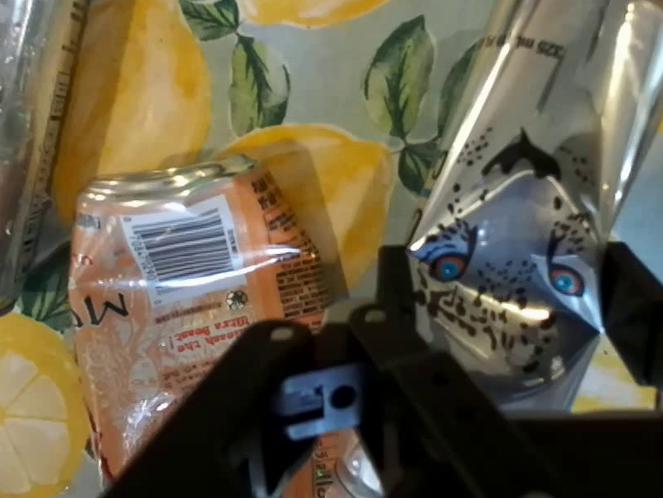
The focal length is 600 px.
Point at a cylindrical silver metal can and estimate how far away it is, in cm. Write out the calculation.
Position in the image: (583, 44)
Opposite edges: (439, 154), (619, 208)
Size in pixels = √((619 − 439)² + (208 − 154)²) = 188 px
Real size ≈ 4.8 cm
Distance from the camera = focal length × real size ÷ size in pixels = 600 × 4.8 ÷ 188 = 15.3 cm
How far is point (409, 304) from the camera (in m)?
0.134
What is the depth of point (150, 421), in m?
0.193
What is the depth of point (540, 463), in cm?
7.5
